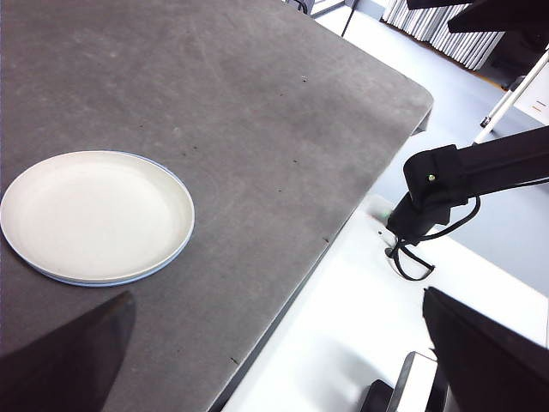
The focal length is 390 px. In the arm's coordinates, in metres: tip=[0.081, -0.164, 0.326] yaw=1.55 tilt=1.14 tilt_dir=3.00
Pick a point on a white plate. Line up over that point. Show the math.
White plate: pixel (92, 218)
Where the gripper would land: below the picture
Offset right in the picture ≈ -0.162 m
Offset up in the picture ≈ 0.256 m
Picture right, in the arm's axes = (cos(yaw), sin(yaw)) = (cos(1.55), sin(1.55)) = (0.021, 1.000)
Picture up, in the arm's axes = (-sin(yaw), cos(yaw)) = (-1.000, 0.021)
Move = offset right · picture right + offset up · picture up = -0.162 · (0.021, 1.000) + 0.256 · (-1.000, 0.021) = (-0.259, -0.157) m
Goal = tip + move = (0.081, -0.164) + (-0.259, -0.157) = (-0.178, -0.321) m
Length of the move = √((-0.259)² + (-0.157)²) = 0.303 m
Lined up already (within 0.02 m)? 0.303 ≥ 0.02, so no
